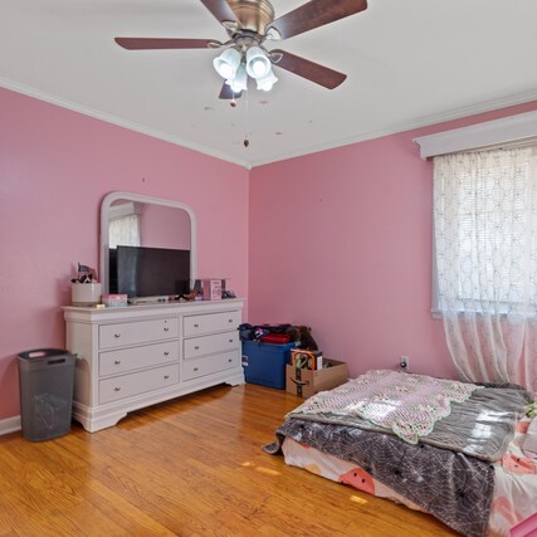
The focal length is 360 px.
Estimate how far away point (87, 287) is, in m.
2.87
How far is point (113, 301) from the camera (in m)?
3.01
